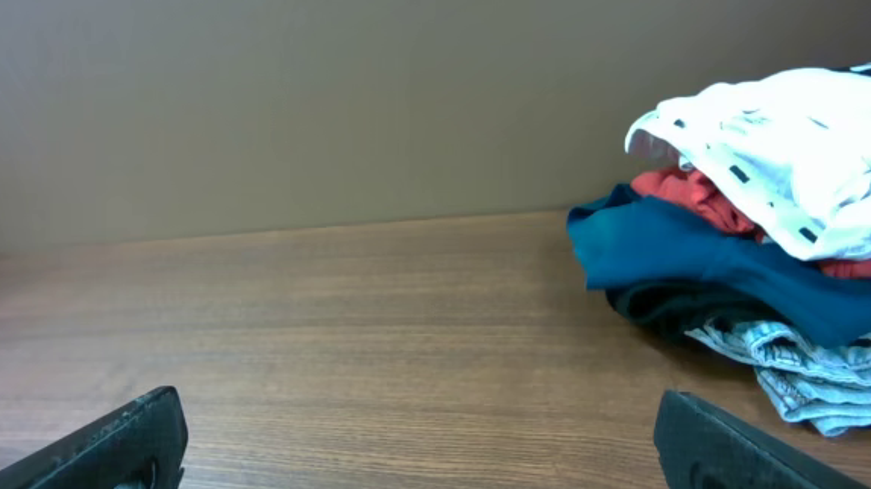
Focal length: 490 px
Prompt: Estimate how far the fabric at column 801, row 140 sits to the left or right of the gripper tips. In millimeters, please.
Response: Right by 224 mm.

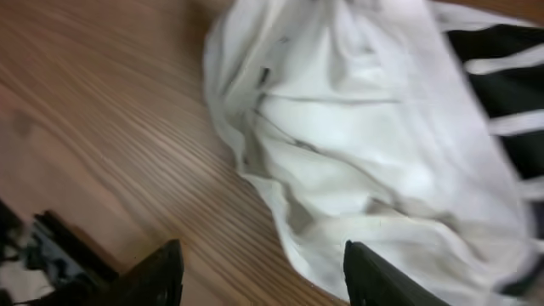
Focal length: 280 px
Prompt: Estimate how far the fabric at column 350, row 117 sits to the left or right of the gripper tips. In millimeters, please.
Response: Right by 58 mm.

